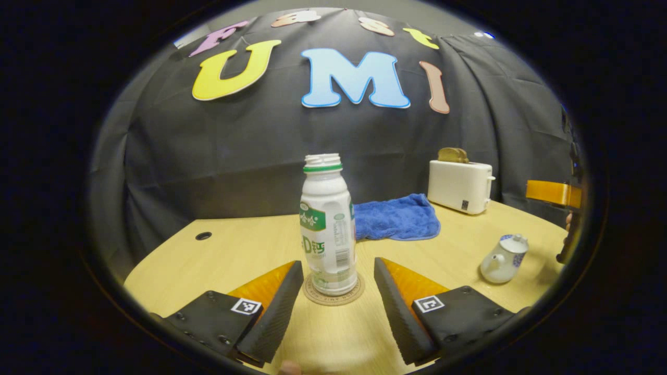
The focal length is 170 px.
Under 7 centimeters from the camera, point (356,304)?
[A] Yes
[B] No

[B] No

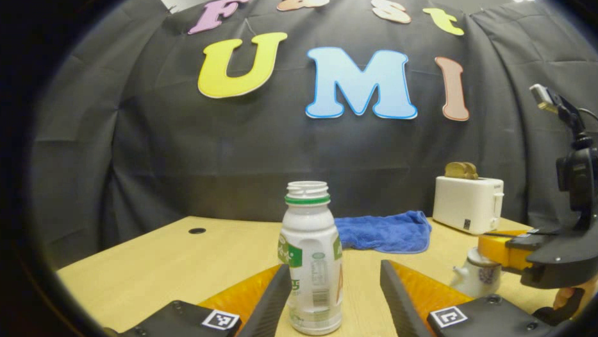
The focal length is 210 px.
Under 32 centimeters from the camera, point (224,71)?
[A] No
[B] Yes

[A] No

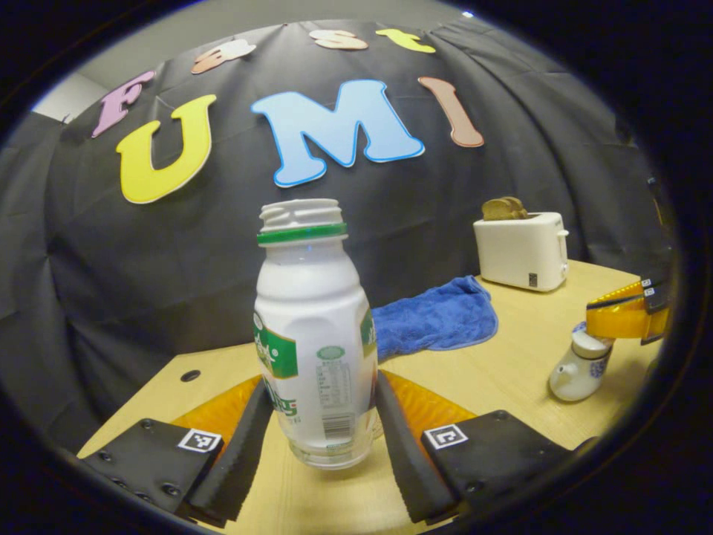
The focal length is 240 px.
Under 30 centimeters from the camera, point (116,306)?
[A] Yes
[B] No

[B] No

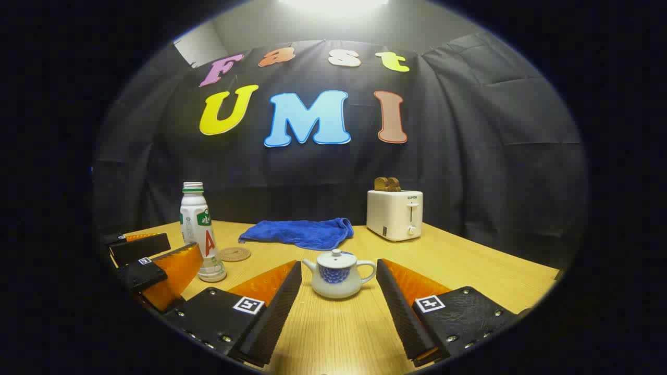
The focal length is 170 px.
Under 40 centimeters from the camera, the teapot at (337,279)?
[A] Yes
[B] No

[A] Yes

